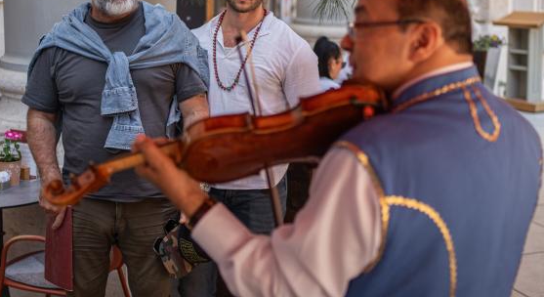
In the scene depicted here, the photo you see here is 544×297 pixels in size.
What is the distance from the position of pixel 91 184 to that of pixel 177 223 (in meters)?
1.75

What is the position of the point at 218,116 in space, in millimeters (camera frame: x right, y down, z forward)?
(-110, -65, 1958)

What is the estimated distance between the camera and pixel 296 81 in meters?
3.89

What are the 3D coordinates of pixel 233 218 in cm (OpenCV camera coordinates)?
(-8, 14, 193)

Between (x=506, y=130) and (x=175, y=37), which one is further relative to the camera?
(x=175, y=37)

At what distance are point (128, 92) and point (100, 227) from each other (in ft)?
1.75

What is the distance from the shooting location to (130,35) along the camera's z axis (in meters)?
3.64

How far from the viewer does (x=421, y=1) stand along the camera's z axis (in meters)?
1.86

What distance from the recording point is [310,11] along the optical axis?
30.7 feet

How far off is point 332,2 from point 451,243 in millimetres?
3224

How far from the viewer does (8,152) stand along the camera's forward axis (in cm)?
458

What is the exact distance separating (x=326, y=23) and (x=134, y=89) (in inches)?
235

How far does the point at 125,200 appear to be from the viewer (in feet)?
11.7

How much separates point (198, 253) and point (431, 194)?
6.27 feet

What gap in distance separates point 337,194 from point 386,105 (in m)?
0.27

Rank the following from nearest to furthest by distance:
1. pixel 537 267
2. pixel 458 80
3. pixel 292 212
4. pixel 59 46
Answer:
1. pixel 458 80
2. pixel 59 46
3. pixel 292 212
4. pixel 537 267

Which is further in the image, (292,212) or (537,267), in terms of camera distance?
(537,267)

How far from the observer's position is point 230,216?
75.7 inches

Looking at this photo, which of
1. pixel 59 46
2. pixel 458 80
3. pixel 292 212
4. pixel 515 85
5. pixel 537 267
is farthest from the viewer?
pixel 515 85

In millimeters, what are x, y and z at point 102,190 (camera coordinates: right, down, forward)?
(-637, 155, 3582)

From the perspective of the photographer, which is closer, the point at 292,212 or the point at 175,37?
the point at 175,37

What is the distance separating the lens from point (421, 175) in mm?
1788

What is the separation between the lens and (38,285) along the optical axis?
4234 millimetres
